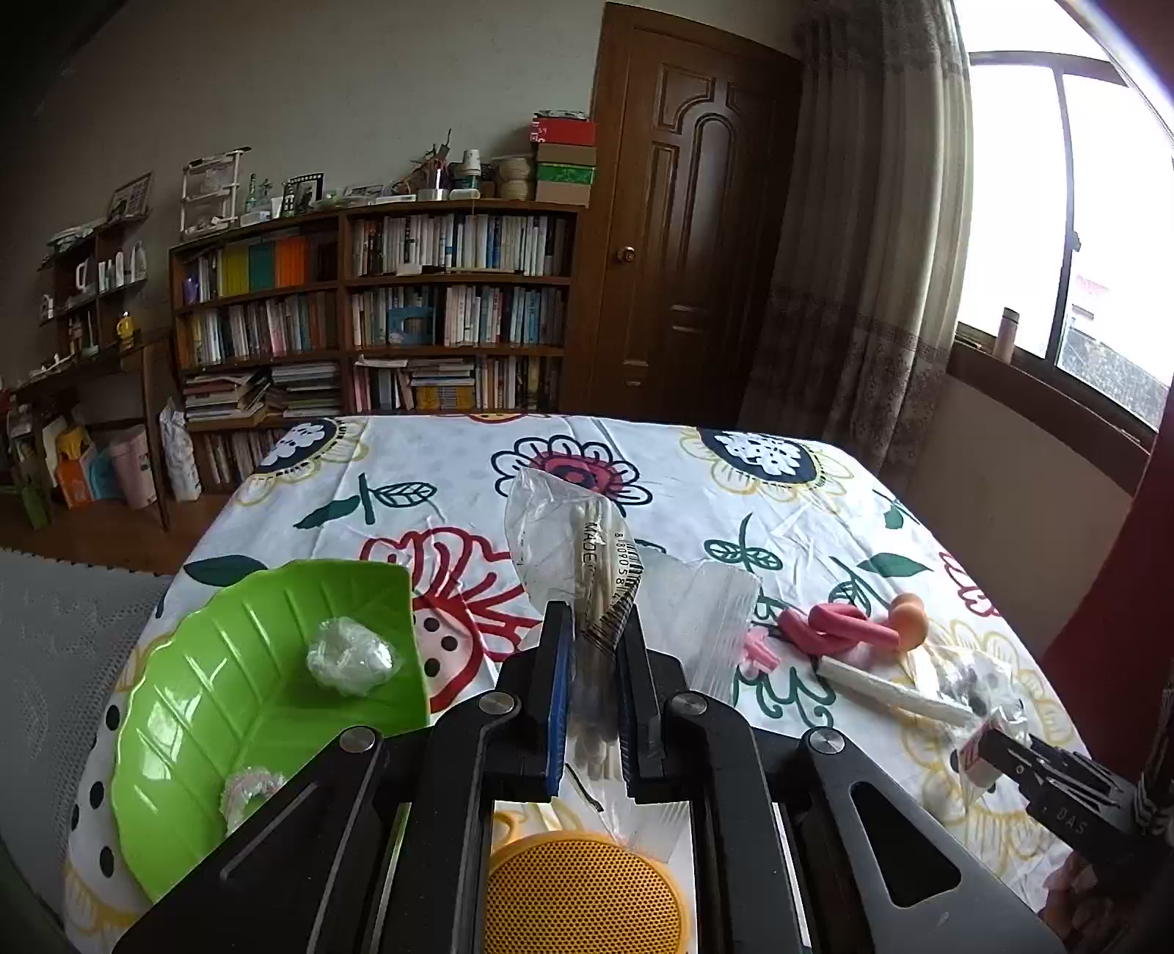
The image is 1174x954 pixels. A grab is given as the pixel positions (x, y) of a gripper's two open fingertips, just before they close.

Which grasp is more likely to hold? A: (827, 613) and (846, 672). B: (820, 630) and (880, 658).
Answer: A

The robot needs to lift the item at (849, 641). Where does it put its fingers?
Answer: [[807, 608], [835, 664]]

